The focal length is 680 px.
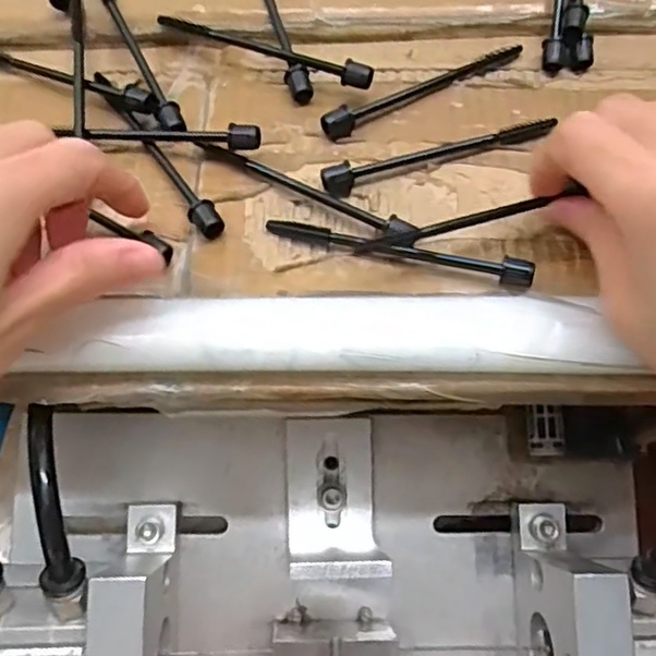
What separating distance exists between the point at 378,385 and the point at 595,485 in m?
0.141

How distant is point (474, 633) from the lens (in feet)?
0.964

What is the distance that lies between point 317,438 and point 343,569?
7.2cm

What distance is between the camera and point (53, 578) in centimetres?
22.9

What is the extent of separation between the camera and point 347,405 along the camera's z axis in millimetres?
238

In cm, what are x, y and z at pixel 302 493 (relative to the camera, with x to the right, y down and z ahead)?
(-1.1, 7.2, 29.6)

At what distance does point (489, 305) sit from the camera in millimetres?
233

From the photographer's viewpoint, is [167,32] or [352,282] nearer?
[352,282]

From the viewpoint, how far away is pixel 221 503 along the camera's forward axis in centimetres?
30.0

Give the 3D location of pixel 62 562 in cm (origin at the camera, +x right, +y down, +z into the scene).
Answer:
(-9.0, 7.9, 22.9)

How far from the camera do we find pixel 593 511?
0.308 meters

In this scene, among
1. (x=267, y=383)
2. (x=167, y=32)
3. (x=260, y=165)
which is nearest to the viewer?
(x=267, y=383)

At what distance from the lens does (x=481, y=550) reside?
30.0 cm

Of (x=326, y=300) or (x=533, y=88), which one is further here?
(x=533, y=88)

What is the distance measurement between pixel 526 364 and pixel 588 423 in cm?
7.9

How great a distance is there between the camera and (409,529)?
0.991ft

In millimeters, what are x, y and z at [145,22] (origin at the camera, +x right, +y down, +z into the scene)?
(-82, -137, 304)

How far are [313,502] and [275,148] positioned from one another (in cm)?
15.2

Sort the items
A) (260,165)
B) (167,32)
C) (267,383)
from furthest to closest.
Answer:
(167,32) > (260,165) > (267,383)

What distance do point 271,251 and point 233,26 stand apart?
115mm

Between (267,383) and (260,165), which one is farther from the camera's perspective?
(260,165)

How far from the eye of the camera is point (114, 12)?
30.1 centimetres

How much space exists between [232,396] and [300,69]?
0.147m
